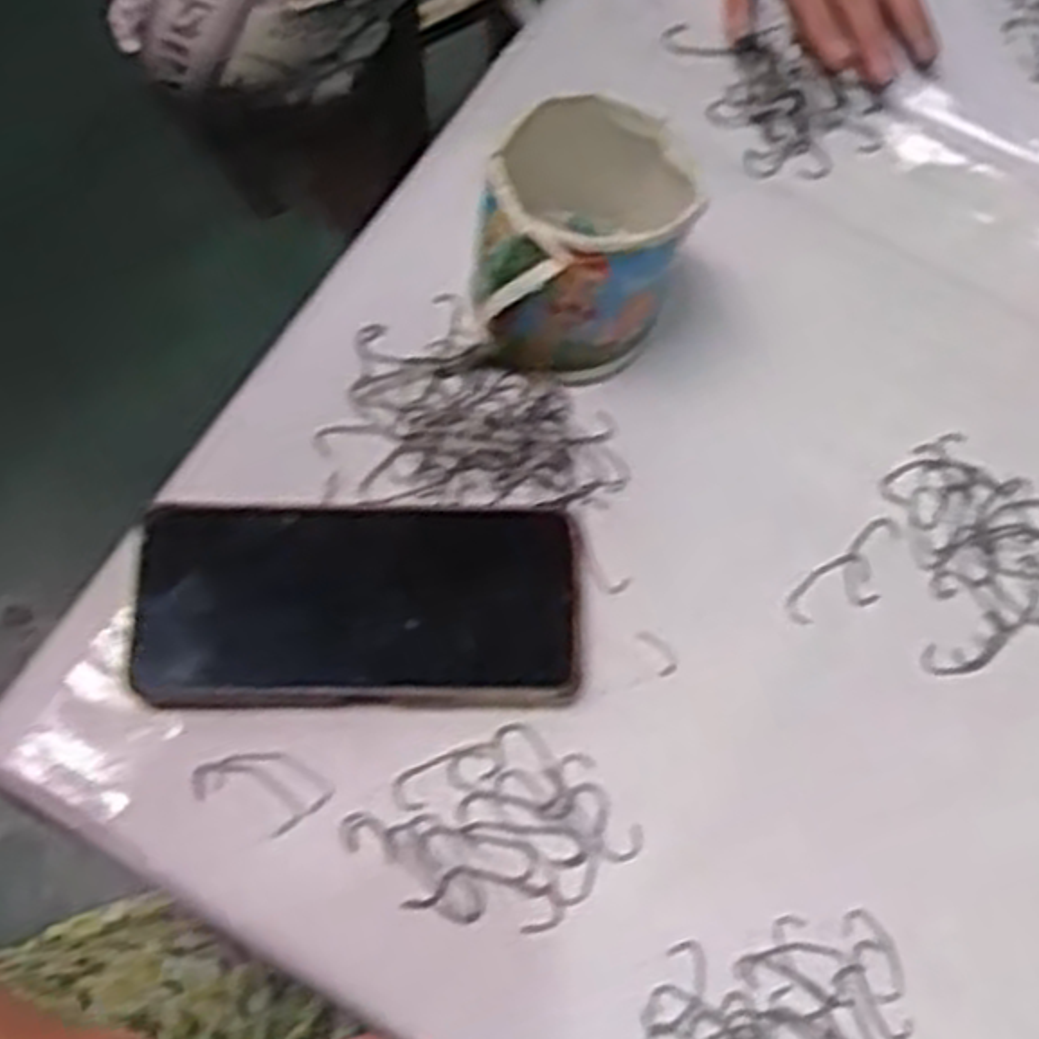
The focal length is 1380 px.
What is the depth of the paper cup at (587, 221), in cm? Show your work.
Edge pixels: (581, 94), (581, 381)
Real size parallel to the image plane ≈ 11.5 cm
Apparent size = 381 - 94 = 287 px
Depth = focal length * real size / apparent size = 1380 * 11.5 / 287 = 55.3 cm
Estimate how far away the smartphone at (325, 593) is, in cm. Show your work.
Edge pixels: (133, 605), (580, 605)
Real size parallel to the image plane ≈ 16.9 cm
Apparent size = 580 - 133 = 447 px
Depth = focal length * real size / apparent size = 1380 * 16.9 / 447 = 52.2 cm
